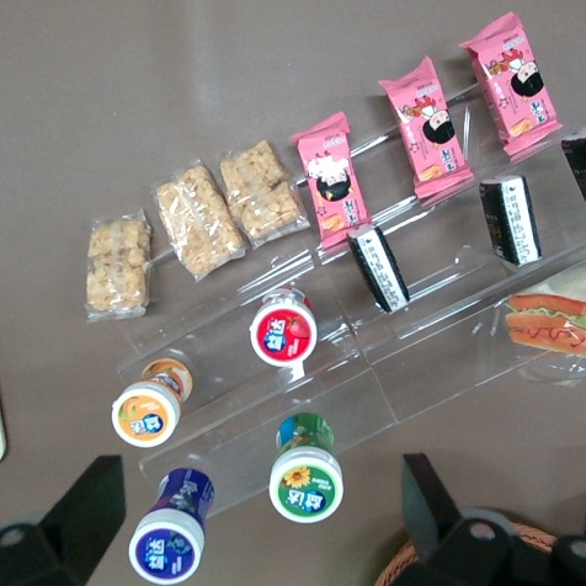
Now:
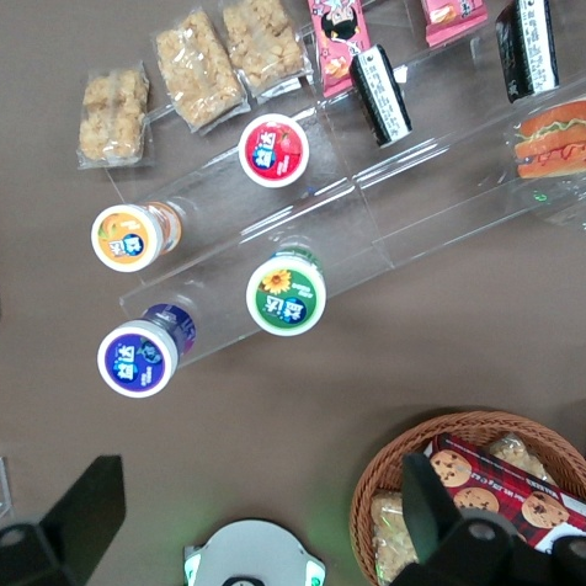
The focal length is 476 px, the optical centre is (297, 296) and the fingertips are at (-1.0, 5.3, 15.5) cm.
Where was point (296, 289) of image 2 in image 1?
[316, 483]
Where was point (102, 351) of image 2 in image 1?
[133, 544]
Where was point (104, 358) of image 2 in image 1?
[135, 550]
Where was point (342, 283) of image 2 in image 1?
[352, 440]
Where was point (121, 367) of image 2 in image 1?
[152, 559]
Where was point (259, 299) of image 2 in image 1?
[281, 493]
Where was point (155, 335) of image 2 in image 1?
[183, 527]
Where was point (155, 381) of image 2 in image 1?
[185, 568]
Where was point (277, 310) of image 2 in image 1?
[299, 502]
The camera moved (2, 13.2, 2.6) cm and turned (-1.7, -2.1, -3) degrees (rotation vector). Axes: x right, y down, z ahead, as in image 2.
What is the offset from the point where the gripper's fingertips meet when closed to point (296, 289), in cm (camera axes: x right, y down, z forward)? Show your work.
Match in image 1: (316, 483)
Lens distortion: small
Corrected for the turn = (316, 483) rotated by (1.7, 2.1, 3) degrees = (324, 468)
Shift in y = 468 - 289 = 179 px
Pixels from centre = 468 - 296 = 172 px
Depth = (focal length * move down - pixels from centre * move ahead) / shift = (476 * 13.2 - 172 * 2.6) / 179 = (6283.2 - 447.2) / 179 = 5836 / 179 = 32.6 cm
Right of the camera = (x - centre x) * depth / focal length = (296 - 297) * 32.6 / 476 = -0.1 cm
Down from the camera = (y - centre y) * depth / focal length = (289 - 296) * 32.6 / 476 = -0.5 cm
From the fingertips = (right, down, depth) - fingertips = (-0.1, -0.5, 32.6) - (-1.0, 5.3, 15.5) = (0.9, -5.8, 17.1) cm
Is that point where the fingertips would close? no
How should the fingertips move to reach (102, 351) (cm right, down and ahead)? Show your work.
Match in image 1: (133, 544)
Lens distortion: small
Corrected for the turn = (133, 544) rotated by (1.7, 2.1, 3) degrees = (142, 515)
Shift in y = 515 - 351 = 164 px
Pixels from centre = 515 - 296 = 219 px
Depth = (focal length * move down - pixels from centre * move ahead) / shift = (476 * 13.2 - 219 * 2.6) / 164 = (6283.2 - 569.4) / 164 = 5713.8 / 164 = 34.8 cm
Right of the camera = (x - centre x) * depth / focal length = (102 - 297) * 34.8 / 476 = -14.3 cm
Down from the camera = (y - centre y) * depth / focal length = (351 - 296) * 34.8 / 476 = 4.0 cm
From the fingertips = (right, down, depth) - fingertips = (-14.3, 4.0, 34.8) - (-1.0, 5.3, 15.5) = (-13.3, -1.3, 19.3) cm
Is that point where the fingertips would close? no
